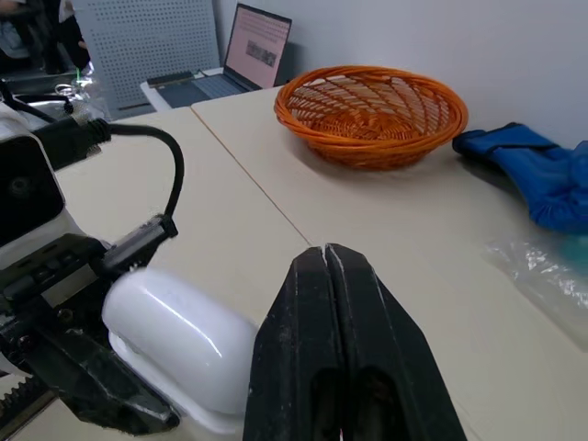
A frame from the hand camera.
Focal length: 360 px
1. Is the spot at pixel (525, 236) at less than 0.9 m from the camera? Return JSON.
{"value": true}
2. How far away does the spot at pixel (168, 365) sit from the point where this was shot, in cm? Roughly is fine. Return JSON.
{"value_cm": 9}
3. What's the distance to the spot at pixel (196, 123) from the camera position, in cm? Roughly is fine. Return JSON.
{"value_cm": 63}
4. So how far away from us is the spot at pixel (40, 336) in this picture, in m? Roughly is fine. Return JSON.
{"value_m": 0.13}
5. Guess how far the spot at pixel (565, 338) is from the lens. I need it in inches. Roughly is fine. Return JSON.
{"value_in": 13}
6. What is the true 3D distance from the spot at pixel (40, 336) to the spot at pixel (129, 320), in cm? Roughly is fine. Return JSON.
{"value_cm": 6}
